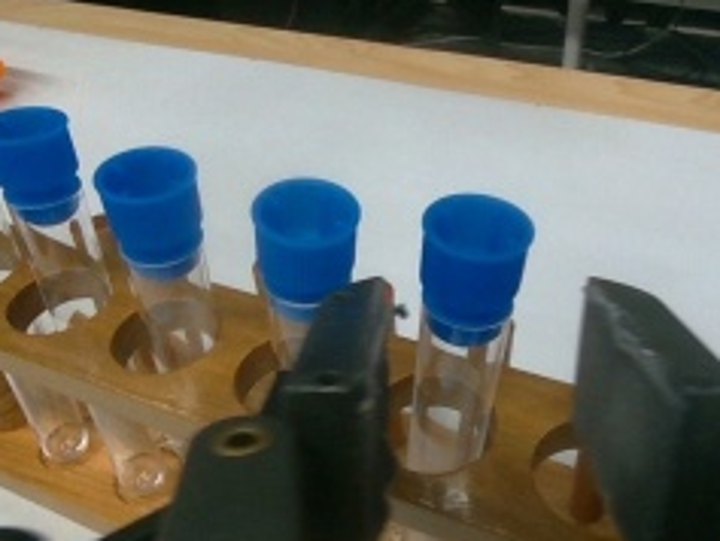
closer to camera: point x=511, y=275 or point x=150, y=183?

Point x=511, y=275.

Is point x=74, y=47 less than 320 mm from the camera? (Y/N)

N.

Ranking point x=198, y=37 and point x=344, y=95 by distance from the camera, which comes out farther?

Point x=198, y=37.

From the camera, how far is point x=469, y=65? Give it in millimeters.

479 mm.

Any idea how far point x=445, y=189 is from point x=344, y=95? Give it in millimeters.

121 mm.

